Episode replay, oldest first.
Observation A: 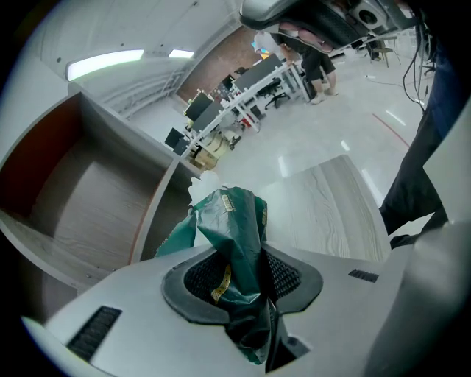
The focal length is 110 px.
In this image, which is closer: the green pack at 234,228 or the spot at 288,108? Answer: the green pack at 234,228
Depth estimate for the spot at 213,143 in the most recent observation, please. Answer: 2.48 m
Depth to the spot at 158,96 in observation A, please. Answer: 2.63 m
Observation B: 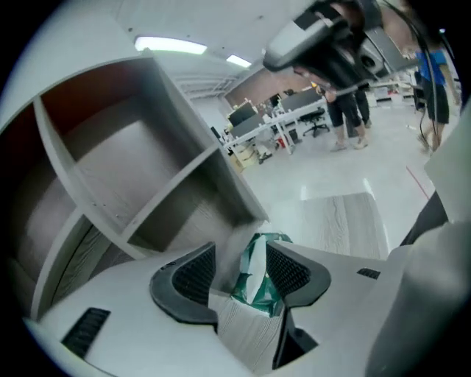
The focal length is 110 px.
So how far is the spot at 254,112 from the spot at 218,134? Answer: 1.19 m
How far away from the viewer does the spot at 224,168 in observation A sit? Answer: 2.31 m
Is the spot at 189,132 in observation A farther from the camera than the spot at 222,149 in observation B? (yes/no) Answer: yes
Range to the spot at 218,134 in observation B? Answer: 2.69 m
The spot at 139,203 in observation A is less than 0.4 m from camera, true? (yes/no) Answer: yes
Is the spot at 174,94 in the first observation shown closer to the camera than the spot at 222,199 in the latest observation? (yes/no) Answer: no
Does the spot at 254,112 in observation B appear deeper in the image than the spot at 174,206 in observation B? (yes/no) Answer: yes
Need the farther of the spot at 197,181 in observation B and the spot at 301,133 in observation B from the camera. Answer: the spot at 301,133 in observation B
